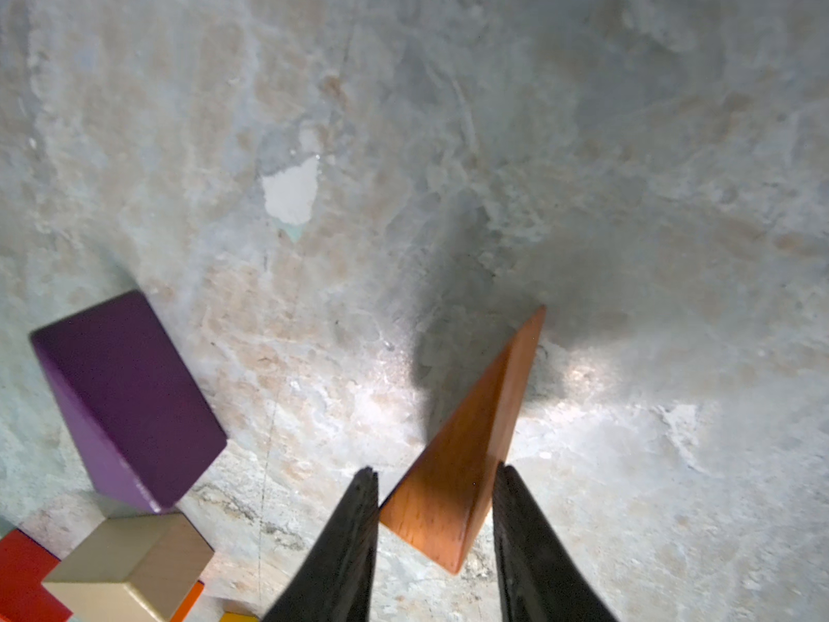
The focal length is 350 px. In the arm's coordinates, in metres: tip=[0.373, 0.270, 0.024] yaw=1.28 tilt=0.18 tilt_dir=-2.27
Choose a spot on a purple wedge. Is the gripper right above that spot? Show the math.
Purple wedge: pixel (123, 397)
Where the gripper would land: (432, 507)
Error right in the picture ≈ -0.095 m
Error up in the picture ≈ 0.020 m
Picture right, in the arm's axes = (cos(yaw), sin(yaw)) = (cos(1.28), sin(1.28)) = (0.287, 0.958)
Picture up, in the arm's axes = (-sin(yaw), cos(yaw)) = (-0.958, 0.287)
Move = error right × picture right + error up × picture up = -0.095 × (0.287, 0.958) + 0.020 × (-0.958, 0.287) = (-0.046, -0.085) m
Goal = tip + move = (0.373, 0.270) + (-0.046, -0.085) = (0.327, 0.185) m
Distance to move = √((-0.046)² + (-0.085)²) = 0.097 m
Lined up (within 0.02 m)? 0.097 ≥ 0.02, so no
